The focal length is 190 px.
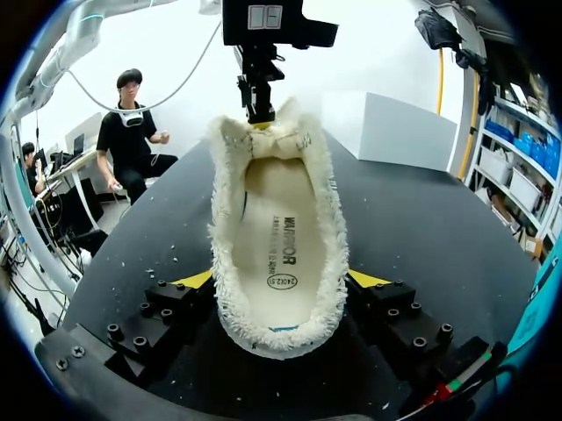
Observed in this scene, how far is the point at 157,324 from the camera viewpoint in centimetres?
5.0

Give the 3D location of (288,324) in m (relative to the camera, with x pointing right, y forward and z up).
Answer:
(0.003, 0.082, -0.060)

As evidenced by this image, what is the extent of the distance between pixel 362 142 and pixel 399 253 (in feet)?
0.851

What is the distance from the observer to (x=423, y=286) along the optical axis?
0.110 metres

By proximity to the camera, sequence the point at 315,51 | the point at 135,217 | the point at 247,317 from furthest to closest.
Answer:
the point at 315,51 > the point at 135,217 > the point at 247,317

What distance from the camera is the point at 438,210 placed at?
19.8 centimetres

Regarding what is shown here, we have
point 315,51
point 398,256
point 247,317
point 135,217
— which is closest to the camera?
point 247,317

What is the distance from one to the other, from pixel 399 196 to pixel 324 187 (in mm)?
181

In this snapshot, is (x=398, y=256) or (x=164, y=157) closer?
(x=398, y=256)

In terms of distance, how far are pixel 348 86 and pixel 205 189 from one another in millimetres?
1549

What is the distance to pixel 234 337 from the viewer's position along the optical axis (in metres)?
0.069

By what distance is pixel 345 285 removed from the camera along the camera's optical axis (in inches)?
3.68

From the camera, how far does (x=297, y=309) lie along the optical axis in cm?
9.0

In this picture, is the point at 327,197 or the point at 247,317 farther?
the point at 327,197

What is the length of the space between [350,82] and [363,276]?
164.6 centimetres

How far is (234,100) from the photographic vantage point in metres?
1.228

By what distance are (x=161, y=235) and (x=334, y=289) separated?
0.168 meters

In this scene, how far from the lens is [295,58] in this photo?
3.614 ft

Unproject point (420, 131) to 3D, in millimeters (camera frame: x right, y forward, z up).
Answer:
(306, 301, 172)

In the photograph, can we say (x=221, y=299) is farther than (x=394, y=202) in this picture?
No

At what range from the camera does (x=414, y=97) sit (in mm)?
1212

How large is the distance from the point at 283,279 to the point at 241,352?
0.053 m

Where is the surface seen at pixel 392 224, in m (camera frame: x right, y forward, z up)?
(0.121, 0.177, -0.018)
